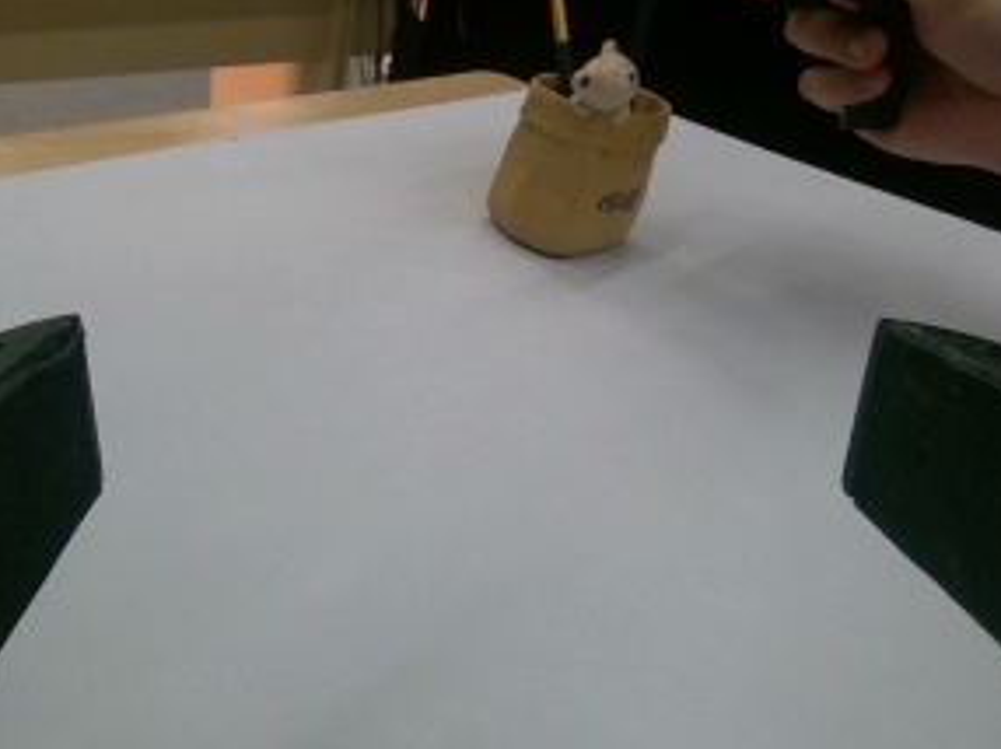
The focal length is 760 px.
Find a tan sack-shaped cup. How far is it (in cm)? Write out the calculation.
Pixel: (568, 187)
Edges: (547, 254), (594, 112)
Span in the image = sqrt((594 - 547)^2 + (254 - 112)^2) = 150 px
Real span ≈ 7.3 cm
Depth = focal length * real span / span in the image = 760 * 7.3 / 150 = 37.0 cm
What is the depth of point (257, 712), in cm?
17.2
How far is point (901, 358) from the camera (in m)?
0.090
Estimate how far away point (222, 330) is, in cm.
29.5
